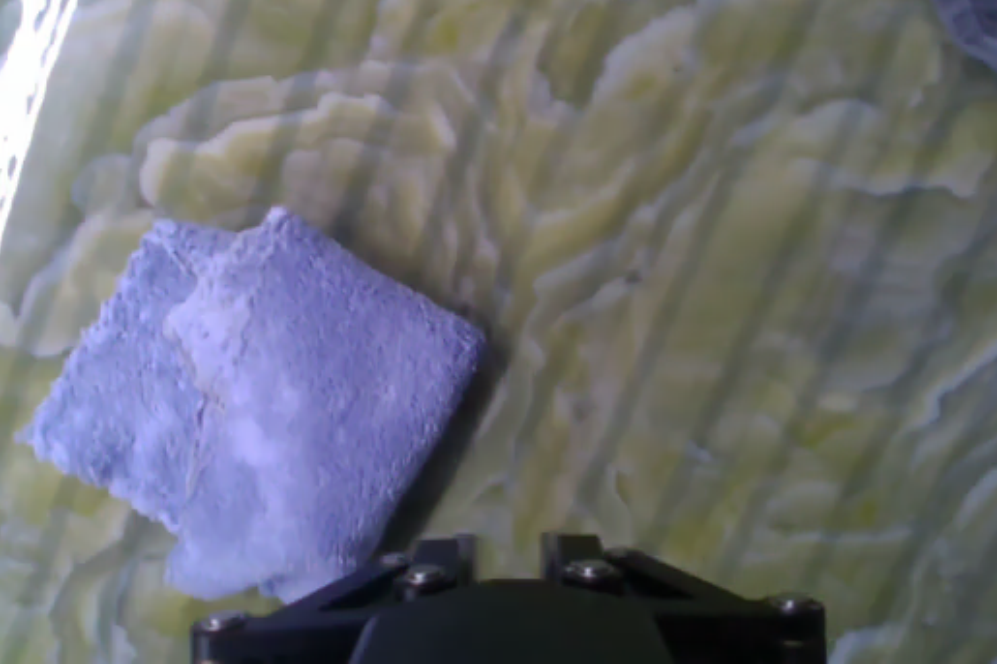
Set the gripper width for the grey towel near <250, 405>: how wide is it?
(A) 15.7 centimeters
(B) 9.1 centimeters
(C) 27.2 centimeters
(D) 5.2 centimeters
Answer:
A
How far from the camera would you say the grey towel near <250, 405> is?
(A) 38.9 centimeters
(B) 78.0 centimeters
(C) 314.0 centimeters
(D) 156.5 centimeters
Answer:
A
